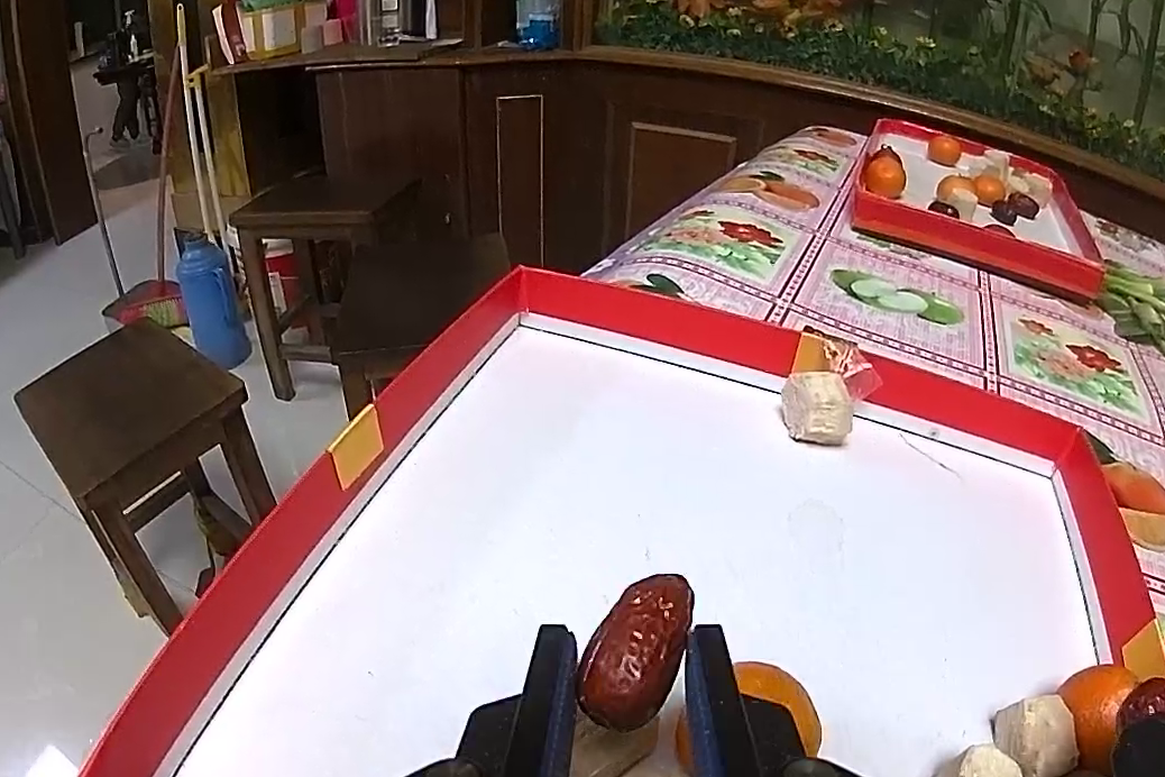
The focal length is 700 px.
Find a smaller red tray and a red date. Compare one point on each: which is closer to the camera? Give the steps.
Smaller red tray: pixel (1052, 250), depth ≈ 41.3 cm
Red date: pixel (627, 670), depth ≈ 11.4 cm
Compare the depths: 11.4 < 41.3
Answer: red date
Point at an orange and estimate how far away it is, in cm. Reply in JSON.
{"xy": [1095, 691], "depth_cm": 15.0}
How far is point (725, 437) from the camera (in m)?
0.262
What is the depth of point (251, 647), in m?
0.166
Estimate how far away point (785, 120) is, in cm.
123.5
